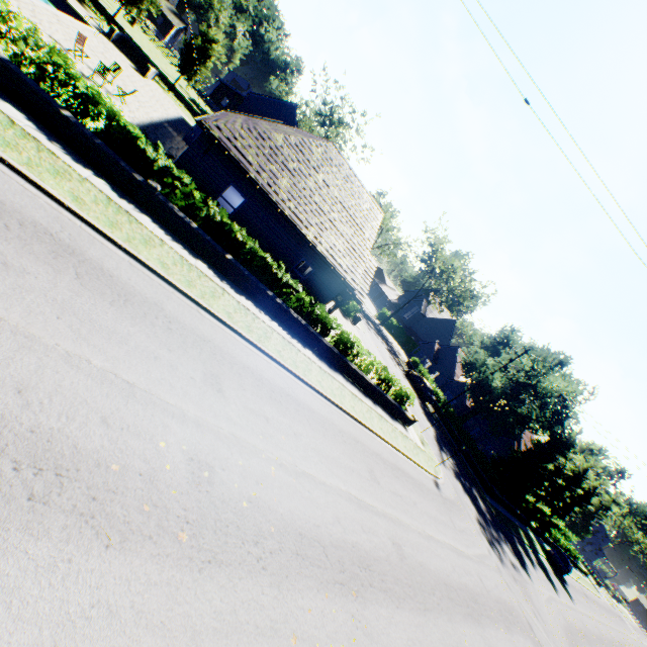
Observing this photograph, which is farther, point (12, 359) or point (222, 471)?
point (222, 471)

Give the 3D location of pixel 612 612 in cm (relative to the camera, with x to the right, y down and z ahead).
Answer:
(4896, 4896, 5488)

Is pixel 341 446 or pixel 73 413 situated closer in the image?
pixel 73 413

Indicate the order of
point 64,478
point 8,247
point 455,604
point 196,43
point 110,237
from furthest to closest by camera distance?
1. point 196,43
2. point 455,604
3. point 110,237
4. point 8,247
5. point 64,478

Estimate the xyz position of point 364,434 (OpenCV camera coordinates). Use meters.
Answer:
(1.93, 5.20, 15.21)

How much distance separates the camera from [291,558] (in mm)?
6887

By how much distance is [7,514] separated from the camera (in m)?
3.86

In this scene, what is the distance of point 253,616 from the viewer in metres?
5.44

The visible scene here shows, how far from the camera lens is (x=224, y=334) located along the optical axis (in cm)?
1080

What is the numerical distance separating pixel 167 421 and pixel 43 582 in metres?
3.03

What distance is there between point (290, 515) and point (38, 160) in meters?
11.2

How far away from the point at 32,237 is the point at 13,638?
22.7 feet

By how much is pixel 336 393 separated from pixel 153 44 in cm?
6786

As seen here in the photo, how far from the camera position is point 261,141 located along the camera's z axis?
49.8 feet

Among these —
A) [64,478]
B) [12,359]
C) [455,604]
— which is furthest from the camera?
[455,604]

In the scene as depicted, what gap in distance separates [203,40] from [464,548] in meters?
46.6

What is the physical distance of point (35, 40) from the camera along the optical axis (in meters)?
9.52

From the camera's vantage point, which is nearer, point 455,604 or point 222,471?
point 222,471

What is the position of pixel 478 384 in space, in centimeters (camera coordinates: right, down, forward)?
(1814, 715, 3781)

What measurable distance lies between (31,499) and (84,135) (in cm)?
1109

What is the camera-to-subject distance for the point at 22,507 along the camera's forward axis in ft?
13.1

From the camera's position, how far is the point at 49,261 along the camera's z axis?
6820 mm

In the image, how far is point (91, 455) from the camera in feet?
16.5
